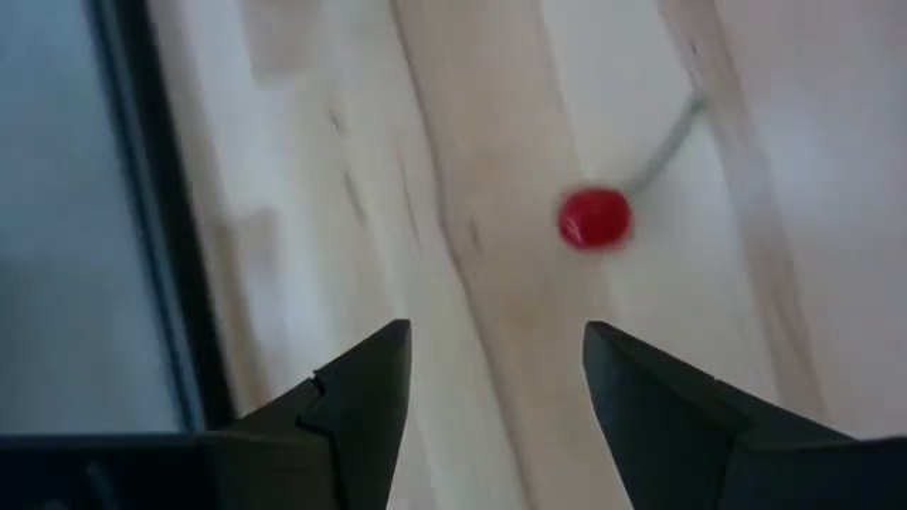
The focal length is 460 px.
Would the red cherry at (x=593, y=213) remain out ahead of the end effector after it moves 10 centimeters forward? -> no
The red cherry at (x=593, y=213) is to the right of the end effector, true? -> yes
